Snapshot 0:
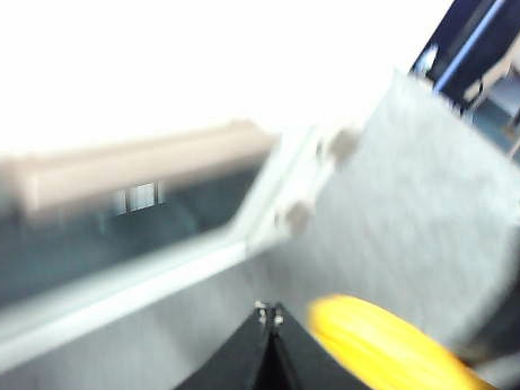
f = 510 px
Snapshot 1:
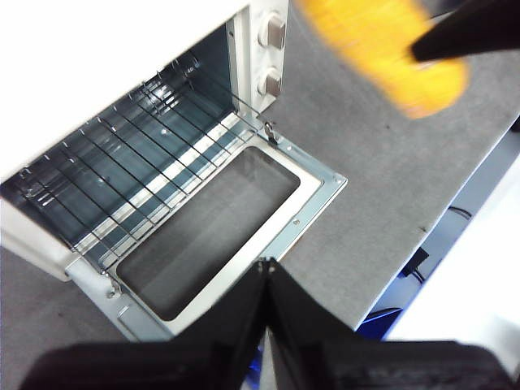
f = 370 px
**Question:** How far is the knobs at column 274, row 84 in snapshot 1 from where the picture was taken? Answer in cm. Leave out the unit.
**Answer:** 46.6

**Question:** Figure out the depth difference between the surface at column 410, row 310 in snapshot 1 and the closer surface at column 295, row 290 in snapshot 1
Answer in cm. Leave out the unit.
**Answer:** 31.6

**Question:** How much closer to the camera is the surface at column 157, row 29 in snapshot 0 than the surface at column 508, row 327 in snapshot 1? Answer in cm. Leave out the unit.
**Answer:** 18.6

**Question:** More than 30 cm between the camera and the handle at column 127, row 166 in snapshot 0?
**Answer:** no

